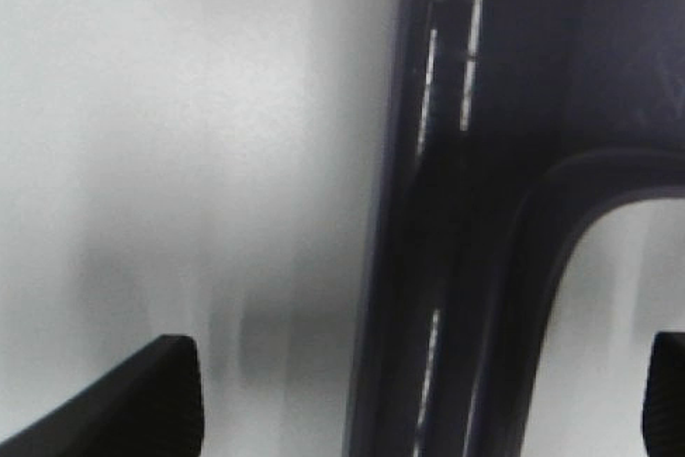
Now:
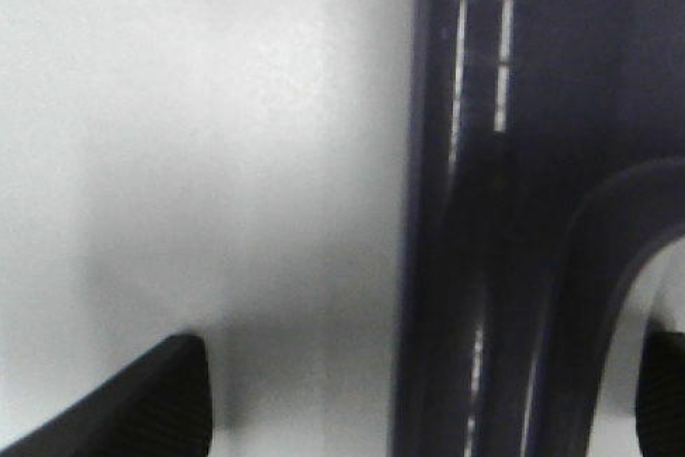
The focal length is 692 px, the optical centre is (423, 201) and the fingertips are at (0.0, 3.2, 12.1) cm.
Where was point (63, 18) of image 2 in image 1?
[62, 17]
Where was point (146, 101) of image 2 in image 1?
[138, 102]
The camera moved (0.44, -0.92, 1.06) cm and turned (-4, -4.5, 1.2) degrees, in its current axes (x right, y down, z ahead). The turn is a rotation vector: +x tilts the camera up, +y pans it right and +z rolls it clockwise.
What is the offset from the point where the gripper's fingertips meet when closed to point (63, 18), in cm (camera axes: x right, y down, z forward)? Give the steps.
Same point in image 1: (62, 17)
Lens distortion: small
With the camera's turn undone = (62, 17) rotated by (4, 4.5, -1.2) degrees = (118, -21)
Parallax in x = 118 - 63 = 55 px
Pixels from centre = 118 - 423 = -305 px
Depth = (focal length * move right - pixels from centre * move ahead) / parallax = (692 * 0.44 - (-305) * 1.06) / 55 = (304.48 - (-323.3)) / 55 = 627.78 / 55 = 11.4 cm
Right of the camera = (x - centre x) * depth / focal length = (63 - 423) * 11.4 / 692 = -5.9 cm
Down from the camera = (y - centre y) * depth / focal length = (18 - 201) * 11.4 / 692 = -3.0 cm
Offset = (right, down, depth) - fingertips = (-5.9, -3.0, 11.4) - (0.0, 3.2, 12.1) = (-5.9, -6.2, -0.7) cm
If I closed now, would that point be between the fingertips? no
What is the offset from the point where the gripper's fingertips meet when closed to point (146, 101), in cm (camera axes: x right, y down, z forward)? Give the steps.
Same point in image 1: (138, 102)
Lens distortion: small
With the camera's turn undone = (138, 102) rotated by (4, 4.5, -1.2) degrees = (194, 61)
Parallax in x = 194 - 146 = 48 px
Pixels from centre = 194 - 423 = -229 px
Depth = (focal length * move right - pixels from centre * move ahead) / parallax = (692 * 0.44 - (-229) * 1.06) / 48 = (304.48 - (-242.74)) / 48 = 547.22 / 48 = 11.4 cm
Right of the camera = (x - centre x) * depth / focal length = (146 - 423) * 11.4 / 692 = -4.6 cm
Down from the camera = (y - centre y) * depth / focal length = (101 - 201) * 11.4 / 692 = -1.6 cm
Offset = (right, down, depth) - fingertips = (-4.6, -1.6, 11.4) - (0.0, 3.2, 12.1) = (-4.6, -4.8, -0.7) cm
If I closed now, would that point be between the fingertips? no
